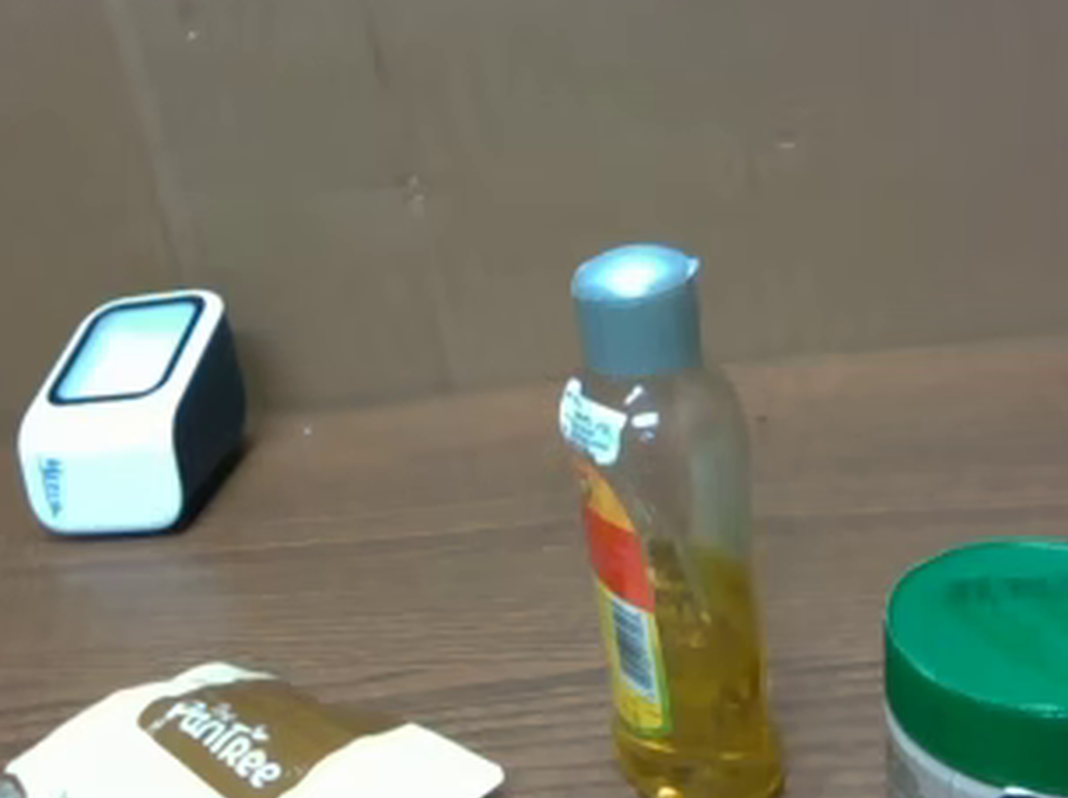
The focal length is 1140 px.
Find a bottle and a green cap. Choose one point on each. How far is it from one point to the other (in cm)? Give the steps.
Bottle: pixel (653, 407), depth ≈ 28.6 cm
Green cap: pixel (1041, 631), depth ≈ 25.3 cm
Gap in the image plane ≈ 9.5 cm
Depth gap = 28.6 - 25.3 = 3.3 cm
Total distance = √(gap in the image plane² + depth gap²) = √(9.5² + 3.3²) = 10.1 cm
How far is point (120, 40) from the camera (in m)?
0.617
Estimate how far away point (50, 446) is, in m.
0.567
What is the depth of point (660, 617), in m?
0.309
